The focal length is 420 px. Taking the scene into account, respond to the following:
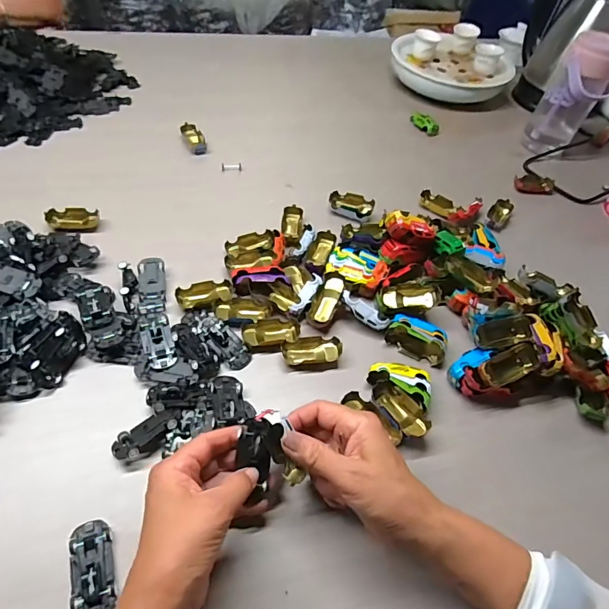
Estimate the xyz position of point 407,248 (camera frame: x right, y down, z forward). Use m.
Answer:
(0.127, -0.069, 0.525)

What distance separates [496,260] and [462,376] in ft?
0.643

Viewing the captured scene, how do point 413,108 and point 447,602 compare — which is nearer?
point 447,602

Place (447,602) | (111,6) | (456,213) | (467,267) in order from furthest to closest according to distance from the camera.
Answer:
(111,6) > (456,213) > (467,267) > (447,602)

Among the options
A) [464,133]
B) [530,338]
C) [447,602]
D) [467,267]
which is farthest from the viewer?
[464,133]

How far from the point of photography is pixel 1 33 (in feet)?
2.273

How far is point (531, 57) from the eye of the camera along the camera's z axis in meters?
0.892

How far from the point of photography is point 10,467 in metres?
0.364

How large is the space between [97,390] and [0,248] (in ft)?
0.697

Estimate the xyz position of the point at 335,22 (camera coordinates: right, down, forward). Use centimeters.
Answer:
(14.6, -135.3, 202.7)

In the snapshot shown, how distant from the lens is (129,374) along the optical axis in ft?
1.383

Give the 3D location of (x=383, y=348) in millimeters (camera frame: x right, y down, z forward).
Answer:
(90, 50, 482)

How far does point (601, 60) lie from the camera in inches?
25.67

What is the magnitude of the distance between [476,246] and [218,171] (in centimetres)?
39.8

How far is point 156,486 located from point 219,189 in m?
0.463

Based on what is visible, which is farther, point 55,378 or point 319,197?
point 319,197

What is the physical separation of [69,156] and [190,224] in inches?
9.43

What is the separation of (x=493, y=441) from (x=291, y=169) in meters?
0.482

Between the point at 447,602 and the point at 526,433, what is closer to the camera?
the point at 447,602

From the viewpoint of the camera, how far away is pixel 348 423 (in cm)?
34.0

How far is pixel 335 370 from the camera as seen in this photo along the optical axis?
0.457m

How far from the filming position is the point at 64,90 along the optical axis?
2.310 ft

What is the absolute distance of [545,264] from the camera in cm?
65.8
